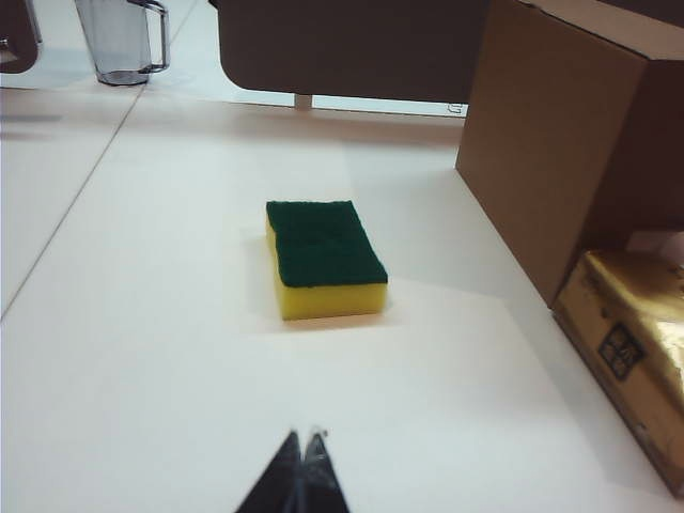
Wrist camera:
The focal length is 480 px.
[request] How far does the hand have to reach forward to get level with the box at (556, 140)?
[reply] 0.27 m
[request] How far does the hand have to reach forward to get level with the pack at (636, 354)?
[reply] 0.14 m
[request] Does reaching the pack at (636, 354) mean moving the hand left or right?
[reply] right
